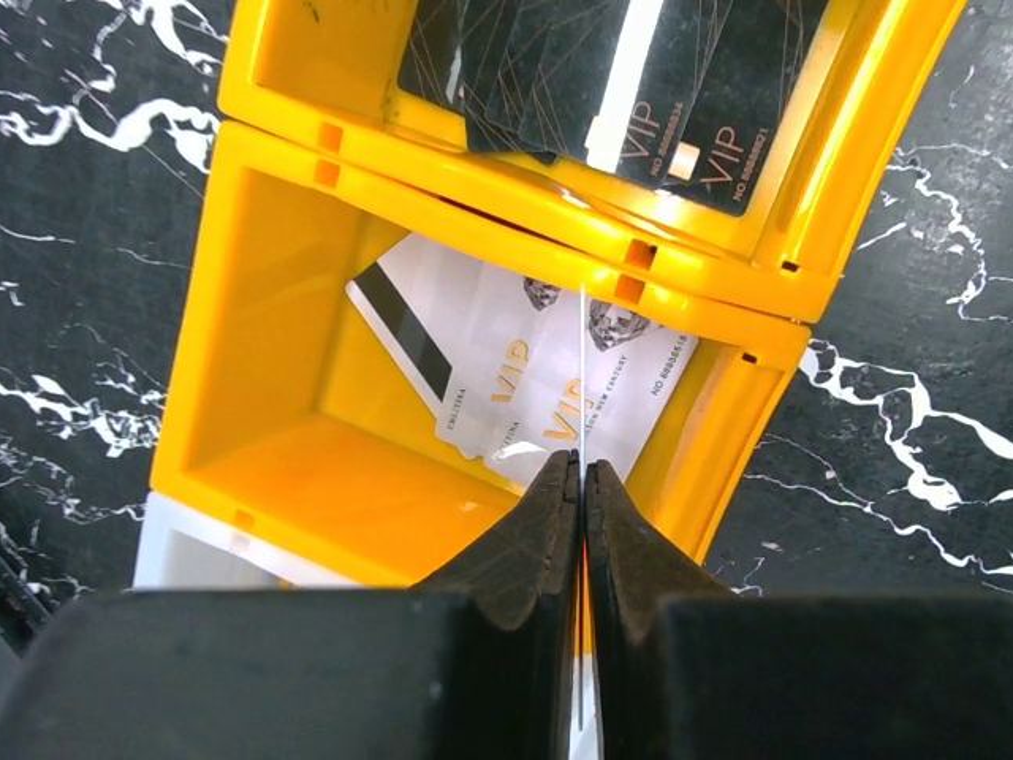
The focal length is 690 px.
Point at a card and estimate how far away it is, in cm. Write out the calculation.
Location: (714, 170)
Endpoints: (705, 79), (784, 110)
Size in pixels = sqrt((784 - 705)^2 + (110 - 79)^2) = 85 px
Actual size ≈ 2.9 cm
Depth = focal length * actual size / size in pixels = 690 * 2.9 / 85 = 23.5 cm
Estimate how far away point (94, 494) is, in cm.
32.5
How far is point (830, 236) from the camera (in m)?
0.20
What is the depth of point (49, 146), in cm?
28.4
